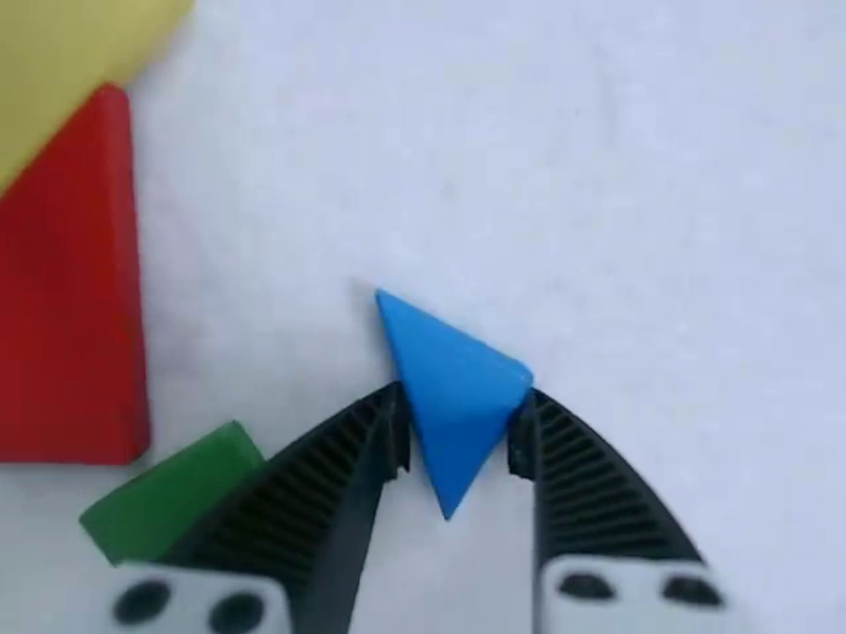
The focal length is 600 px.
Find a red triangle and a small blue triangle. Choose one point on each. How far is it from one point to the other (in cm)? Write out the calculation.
Red triangle: pixel (72, 336), depth ≈ 10.8 cm
Small blue triangle: pixel (465, 388), depth ≈ 11.1 cm
Difference across the image ≈ 7.2 cm
Depth difference = 11.1 - 10.8 = 0.3 cm
Straight-line distance = sqrt(difference across the image^2 + depth difference^2) = sqrt(7.2^2 + 0.3^2) = 7.2 cm
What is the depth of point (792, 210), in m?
0.113
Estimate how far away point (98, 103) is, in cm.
9.9
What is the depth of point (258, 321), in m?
0.113
